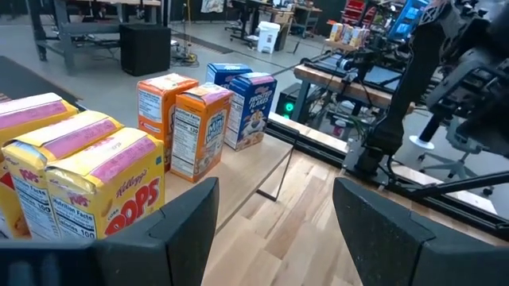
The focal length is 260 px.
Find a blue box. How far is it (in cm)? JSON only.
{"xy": [253, 84], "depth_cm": 39.2}
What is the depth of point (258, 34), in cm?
597.8
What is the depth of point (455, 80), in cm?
23.5
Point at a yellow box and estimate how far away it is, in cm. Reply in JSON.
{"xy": [106, 181], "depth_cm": 16.9}
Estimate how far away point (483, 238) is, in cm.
60.6
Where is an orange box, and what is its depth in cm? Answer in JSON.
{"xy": [203, 103], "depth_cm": 29.8}
